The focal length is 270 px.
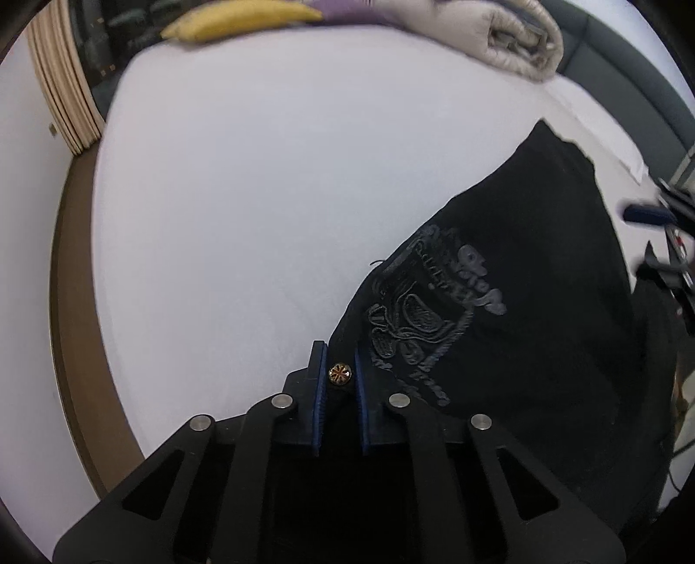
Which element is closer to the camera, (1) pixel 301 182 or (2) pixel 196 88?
(1) pixel 301 182

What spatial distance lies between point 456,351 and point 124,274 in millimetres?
229

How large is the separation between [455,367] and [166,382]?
0.168 metres

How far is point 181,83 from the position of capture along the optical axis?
0.980ft

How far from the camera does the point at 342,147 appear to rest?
0.223 m

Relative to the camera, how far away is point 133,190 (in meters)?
0.180

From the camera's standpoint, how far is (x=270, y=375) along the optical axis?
0.433ft

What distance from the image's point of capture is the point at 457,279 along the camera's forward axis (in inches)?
6.38

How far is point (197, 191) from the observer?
18.4cm

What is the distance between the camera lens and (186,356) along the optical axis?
129 mm

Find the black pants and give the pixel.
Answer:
(521, 303)

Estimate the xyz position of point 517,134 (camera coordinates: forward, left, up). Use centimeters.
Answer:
(32.0, -28.2, 23.3)

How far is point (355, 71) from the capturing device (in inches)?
13.36

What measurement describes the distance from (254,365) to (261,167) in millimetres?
156

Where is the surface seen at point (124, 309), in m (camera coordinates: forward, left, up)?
(0.134, 0.147, -0.021)

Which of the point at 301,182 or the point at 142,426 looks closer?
the point at 142,426

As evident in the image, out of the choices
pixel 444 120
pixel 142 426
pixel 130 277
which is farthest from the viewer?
pixel 444 120

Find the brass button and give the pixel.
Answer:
(340, 374)

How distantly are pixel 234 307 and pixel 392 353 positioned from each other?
0.303ft
